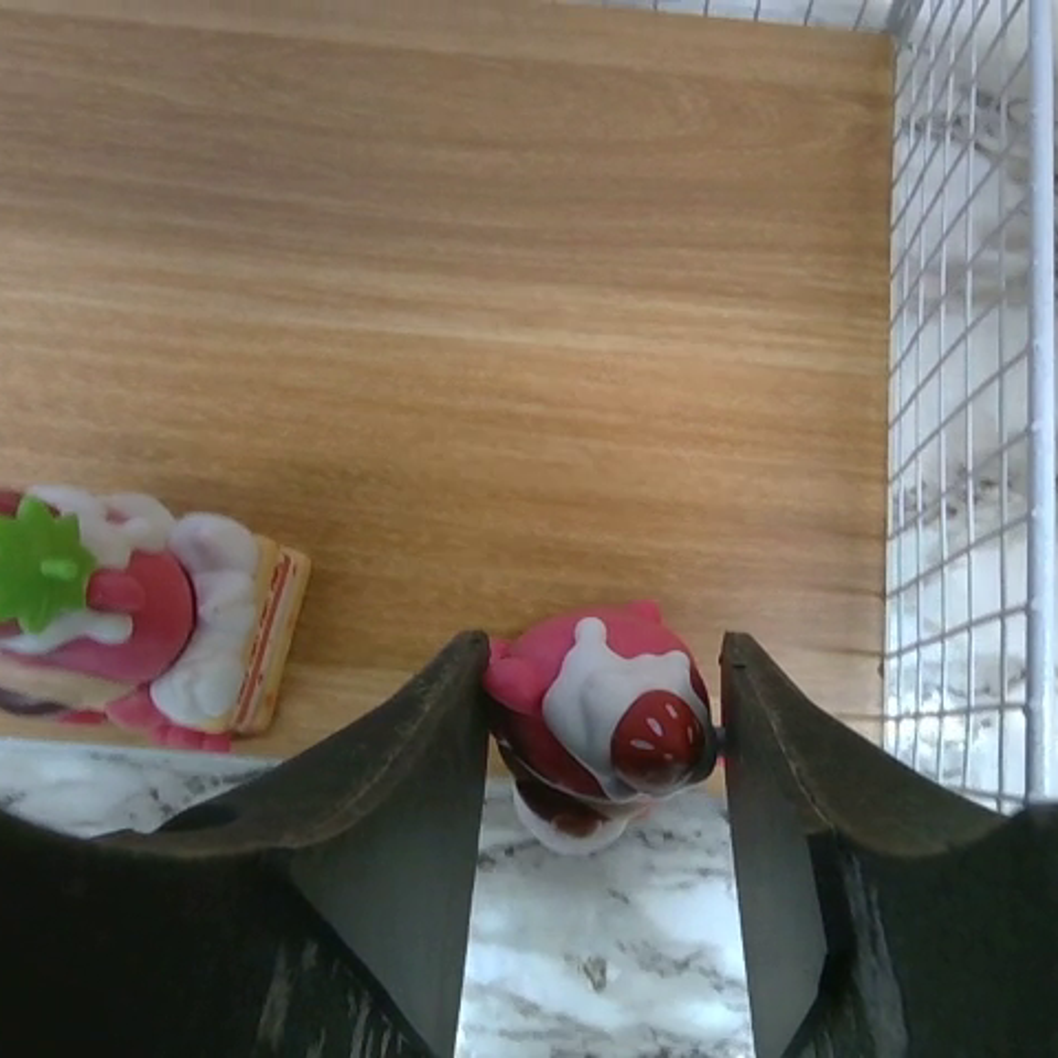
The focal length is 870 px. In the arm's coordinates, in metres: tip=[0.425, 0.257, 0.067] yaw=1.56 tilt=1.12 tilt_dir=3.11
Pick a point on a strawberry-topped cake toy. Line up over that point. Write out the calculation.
Strawberry-topped cake toy: at (600, 717)
Spot straight below the gripper: (607, 648)
Error right in the image ≈ -0.001 m
Error up in the image ≈ -0.013 m
Image right, in the arm's axes = (cos(yaw), sin(yaw)) = (cos(1.56), sin(1.56)) = (0.011, 1.000)
Image up, in the arm's axes = (-sin(yaw), cos(yaw)) = (-1.000, 0.011)
Move = error right * image right + error up * image up = -0.001 * (0.011, 1.000) + (-0.013) * (-1.000, 0.011) = (0.013, -0.001) m
New position = tip + move = (0.425, 0.257) + (0.013, -0.001) = (0.438, 0.256) m
Distance to move = sqrt(0.013^2 + (-0.001)^2) = 0.013 m
Lined up before moving (within 0.02 m)? 0.013 < 0.02, so yes
